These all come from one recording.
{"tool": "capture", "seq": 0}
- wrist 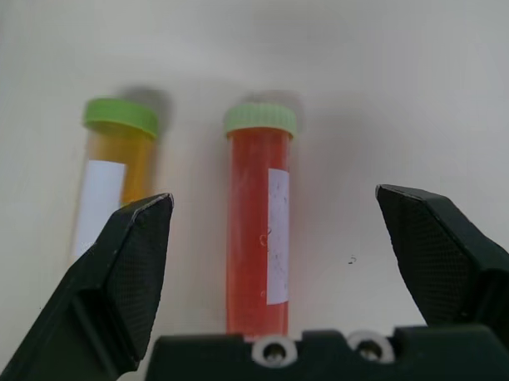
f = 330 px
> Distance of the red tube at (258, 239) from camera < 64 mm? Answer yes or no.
No.
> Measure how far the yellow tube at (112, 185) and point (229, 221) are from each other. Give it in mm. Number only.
57
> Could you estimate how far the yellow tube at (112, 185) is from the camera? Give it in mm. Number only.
150
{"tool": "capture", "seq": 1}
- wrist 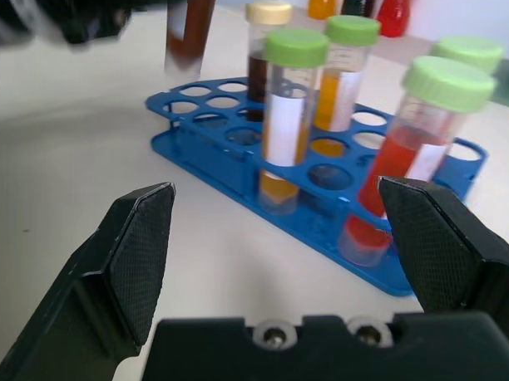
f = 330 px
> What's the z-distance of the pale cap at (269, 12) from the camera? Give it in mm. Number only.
240
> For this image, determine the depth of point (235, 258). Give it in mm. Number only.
208
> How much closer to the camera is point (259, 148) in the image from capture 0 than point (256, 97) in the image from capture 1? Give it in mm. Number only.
132
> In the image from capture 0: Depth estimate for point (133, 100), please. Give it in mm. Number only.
174
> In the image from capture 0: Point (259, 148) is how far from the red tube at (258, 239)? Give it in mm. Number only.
41
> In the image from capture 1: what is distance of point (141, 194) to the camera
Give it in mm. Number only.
85
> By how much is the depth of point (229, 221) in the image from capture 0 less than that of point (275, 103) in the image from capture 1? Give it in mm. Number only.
37
